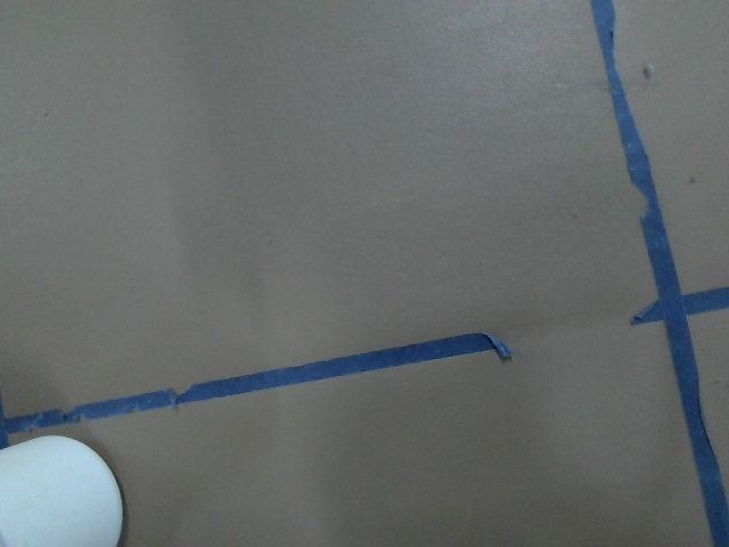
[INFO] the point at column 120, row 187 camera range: 31.8 centimetres.
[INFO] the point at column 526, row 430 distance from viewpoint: 26.7 centimetres.
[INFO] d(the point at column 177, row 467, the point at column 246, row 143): 19.2 centimetres.
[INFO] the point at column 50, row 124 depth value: 32.9 centimetres.
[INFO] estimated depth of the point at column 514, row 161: 27.1 centimetres.
